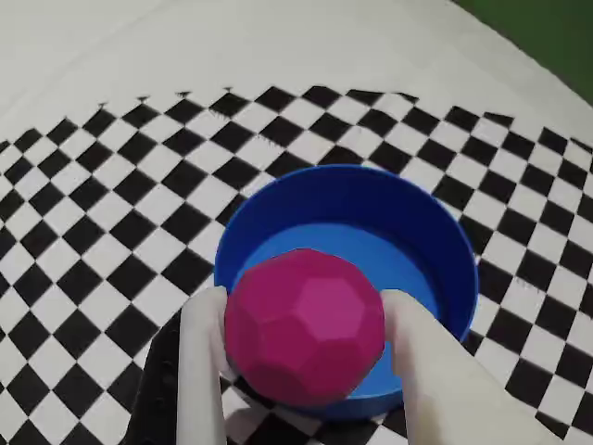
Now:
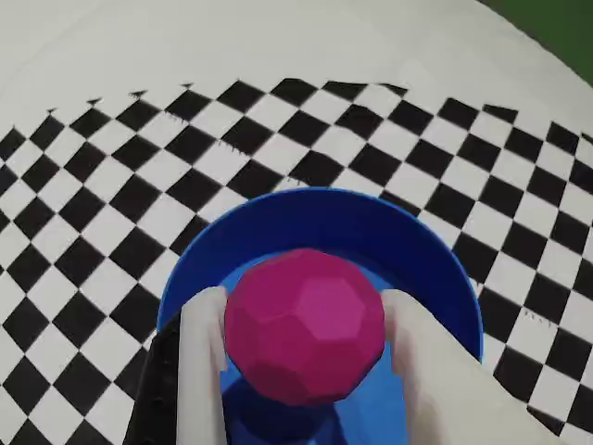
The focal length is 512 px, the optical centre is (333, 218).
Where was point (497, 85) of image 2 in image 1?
[496, 96]
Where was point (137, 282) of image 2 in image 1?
[186, 246]
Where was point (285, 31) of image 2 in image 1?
[313, 45]
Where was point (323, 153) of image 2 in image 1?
[346, 147]
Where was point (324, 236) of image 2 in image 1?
[348, 210]
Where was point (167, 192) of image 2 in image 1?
[212, 175]
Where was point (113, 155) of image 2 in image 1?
[163, 143]
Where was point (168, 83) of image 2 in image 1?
[210, 86]
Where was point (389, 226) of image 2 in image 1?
[402, 199]
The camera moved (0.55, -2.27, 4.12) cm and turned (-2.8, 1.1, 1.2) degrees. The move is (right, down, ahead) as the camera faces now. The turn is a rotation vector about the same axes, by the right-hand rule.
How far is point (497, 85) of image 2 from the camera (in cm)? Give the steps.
Same point in image 1: (496, 96)
Lens distortion: too large to triangulate
Estimated depth ≈ 28.6 cm
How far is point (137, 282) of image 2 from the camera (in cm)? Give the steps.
Same point in image 1: (186, 246)
Lens distortion: too large to triangulate
Estimated depth ≈ 19.5 cm
